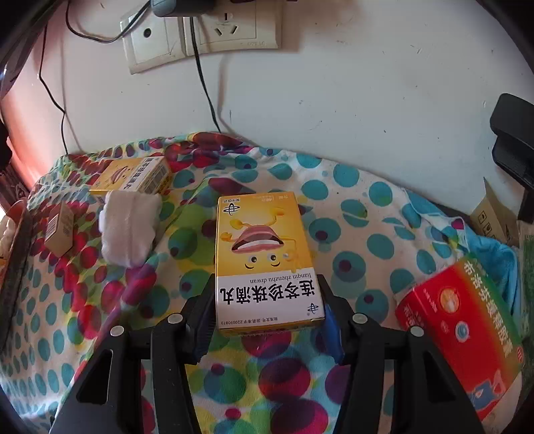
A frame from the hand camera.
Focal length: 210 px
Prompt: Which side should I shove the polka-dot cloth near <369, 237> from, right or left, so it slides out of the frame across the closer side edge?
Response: Left.

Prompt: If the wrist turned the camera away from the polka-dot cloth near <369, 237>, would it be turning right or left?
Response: Left.

